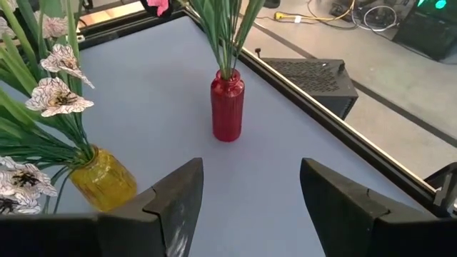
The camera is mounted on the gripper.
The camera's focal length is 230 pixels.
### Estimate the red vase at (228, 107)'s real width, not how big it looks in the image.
About 0.049 m.

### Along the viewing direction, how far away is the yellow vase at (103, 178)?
About 0.296 m.

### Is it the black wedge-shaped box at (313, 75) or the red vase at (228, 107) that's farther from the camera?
The black wedge-shaped box.

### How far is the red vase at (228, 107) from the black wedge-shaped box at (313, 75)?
About 0.756 m.

